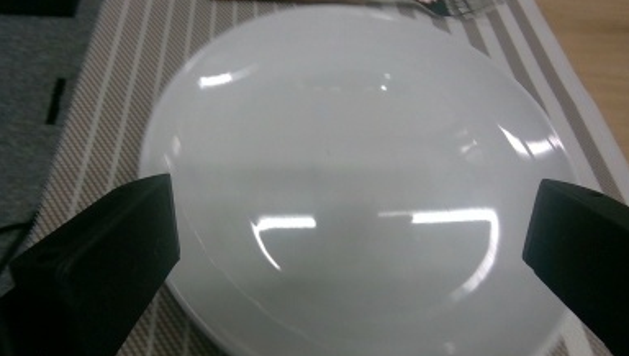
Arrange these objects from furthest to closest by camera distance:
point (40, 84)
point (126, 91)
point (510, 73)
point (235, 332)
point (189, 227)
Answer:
point (40, 84) > point (510, 73) > point (126, 91) > point (189, 227) > point (235, 332)

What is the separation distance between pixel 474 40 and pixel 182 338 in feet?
0.808

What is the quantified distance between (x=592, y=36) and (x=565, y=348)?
0.763 feet

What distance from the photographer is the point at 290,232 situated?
157 mm

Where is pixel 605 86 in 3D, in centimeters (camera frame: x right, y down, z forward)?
(19.7, -6.2, 23.7)

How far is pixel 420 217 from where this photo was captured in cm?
16.9

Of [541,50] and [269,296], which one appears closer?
[269,296]

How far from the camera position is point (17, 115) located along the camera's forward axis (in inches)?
33.93

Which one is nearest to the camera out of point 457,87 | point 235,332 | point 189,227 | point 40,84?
point 235,332

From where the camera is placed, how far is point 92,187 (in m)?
0.158

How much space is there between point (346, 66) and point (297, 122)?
0.050m

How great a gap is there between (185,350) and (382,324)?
76 millimetres

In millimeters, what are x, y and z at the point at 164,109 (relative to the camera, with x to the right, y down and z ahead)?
(-69, -32, 163)

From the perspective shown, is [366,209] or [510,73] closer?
[366,209]

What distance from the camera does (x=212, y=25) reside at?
21.5 centimetres

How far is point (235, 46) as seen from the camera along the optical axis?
0.618ft

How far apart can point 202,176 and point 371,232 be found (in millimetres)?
81

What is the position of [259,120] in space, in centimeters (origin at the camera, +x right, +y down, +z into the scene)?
(-2.8, -2.9, 18.2)

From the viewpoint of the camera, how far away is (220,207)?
15.7 cm

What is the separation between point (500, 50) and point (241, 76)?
0.578 feet

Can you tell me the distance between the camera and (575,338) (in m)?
0.154

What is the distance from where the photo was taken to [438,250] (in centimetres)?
16.2

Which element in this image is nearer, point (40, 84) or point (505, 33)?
point (505, 33)
